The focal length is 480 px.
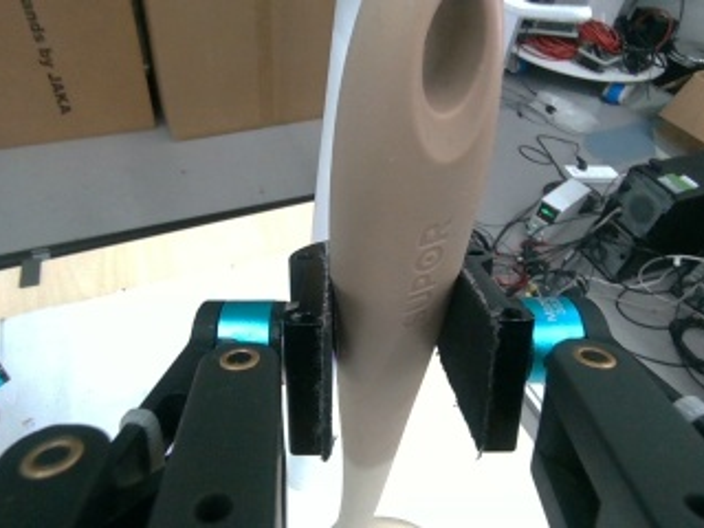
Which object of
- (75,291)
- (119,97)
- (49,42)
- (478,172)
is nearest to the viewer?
(478,172)

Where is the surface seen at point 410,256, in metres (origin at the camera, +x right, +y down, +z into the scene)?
(0.010, -0.001, 0.082)

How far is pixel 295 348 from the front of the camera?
78 mm

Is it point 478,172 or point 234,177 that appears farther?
point 234,177

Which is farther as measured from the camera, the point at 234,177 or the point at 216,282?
the point at 234,177

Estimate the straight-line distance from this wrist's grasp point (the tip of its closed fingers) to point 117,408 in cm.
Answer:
42.1

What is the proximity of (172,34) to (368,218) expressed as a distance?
5.585 feet

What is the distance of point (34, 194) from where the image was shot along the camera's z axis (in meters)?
1.514

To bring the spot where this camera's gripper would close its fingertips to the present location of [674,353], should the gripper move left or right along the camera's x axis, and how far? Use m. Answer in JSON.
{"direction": "right", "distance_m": 0.915}

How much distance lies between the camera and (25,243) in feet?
4.527

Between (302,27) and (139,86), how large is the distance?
617mm

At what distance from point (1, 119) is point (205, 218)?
78.6 cm

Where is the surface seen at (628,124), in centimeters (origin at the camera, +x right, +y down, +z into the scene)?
(128.4, -65.1, 225.7)

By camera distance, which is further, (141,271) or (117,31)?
(117,31)

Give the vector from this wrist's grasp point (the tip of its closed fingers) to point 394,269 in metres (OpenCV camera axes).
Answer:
(0.002, -0.005, -0.029)

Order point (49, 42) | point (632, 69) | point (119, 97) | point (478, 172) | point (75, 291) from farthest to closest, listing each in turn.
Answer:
point (632, 69) > point (119, 97) > point (49, 42) > point (75, 291) > point (478, 172)

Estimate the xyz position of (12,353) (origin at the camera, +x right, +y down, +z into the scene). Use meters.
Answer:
(-0.341, 0.090, 0.466)

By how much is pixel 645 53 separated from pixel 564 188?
1.369m

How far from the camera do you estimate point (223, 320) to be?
0.265 feet

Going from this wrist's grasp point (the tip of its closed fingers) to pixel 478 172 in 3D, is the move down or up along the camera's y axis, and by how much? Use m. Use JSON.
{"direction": "up", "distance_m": 0.021}

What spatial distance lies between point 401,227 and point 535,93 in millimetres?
2582

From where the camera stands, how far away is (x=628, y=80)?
7.588ft

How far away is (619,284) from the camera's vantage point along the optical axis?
154.5 centimetres

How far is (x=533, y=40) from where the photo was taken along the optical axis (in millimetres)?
2408

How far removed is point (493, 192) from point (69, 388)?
1.623 meters

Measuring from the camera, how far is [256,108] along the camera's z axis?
5.994 ft

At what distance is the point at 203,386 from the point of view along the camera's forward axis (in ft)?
0.205
